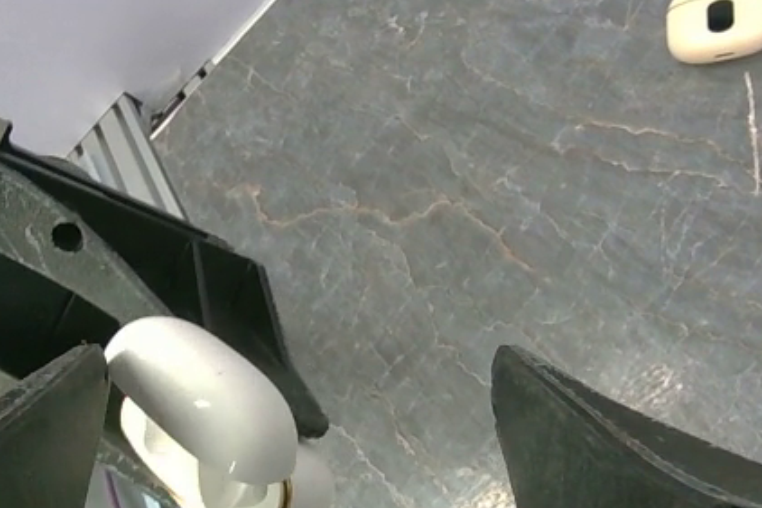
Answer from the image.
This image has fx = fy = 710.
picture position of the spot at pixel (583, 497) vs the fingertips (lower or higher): lower
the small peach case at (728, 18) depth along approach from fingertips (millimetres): 244
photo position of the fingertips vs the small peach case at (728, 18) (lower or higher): lower
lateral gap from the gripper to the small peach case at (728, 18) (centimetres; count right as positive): 21.8
